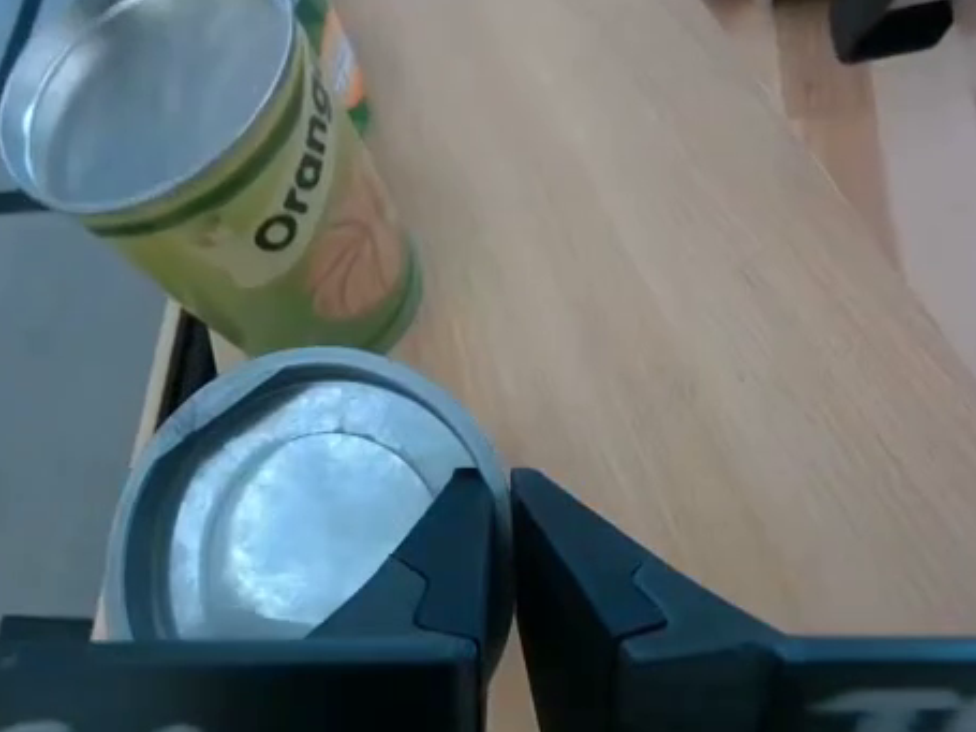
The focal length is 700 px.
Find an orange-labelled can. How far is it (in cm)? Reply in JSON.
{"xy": [204, 181], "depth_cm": 13.2}
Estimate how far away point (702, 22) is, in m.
0.229
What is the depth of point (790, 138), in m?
0.206
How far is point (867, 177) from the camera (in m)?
0.346
